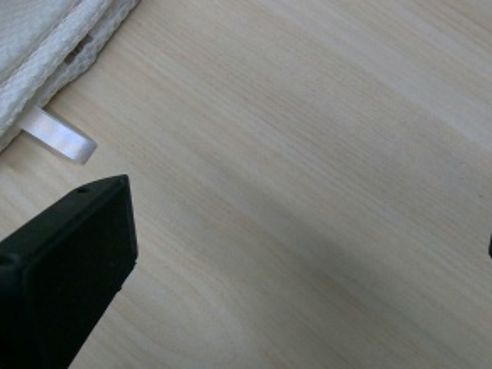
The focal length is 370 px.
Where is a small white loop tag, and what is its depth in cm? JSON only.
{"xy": [58, 136], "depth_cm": 15.7}
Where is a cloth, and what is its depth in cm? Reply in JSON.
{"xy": [10, 14], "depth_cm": 15.9}
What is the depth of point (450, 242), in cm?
14.6
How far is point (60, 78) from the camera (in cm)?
16.2
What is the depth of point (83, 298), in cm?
7.0
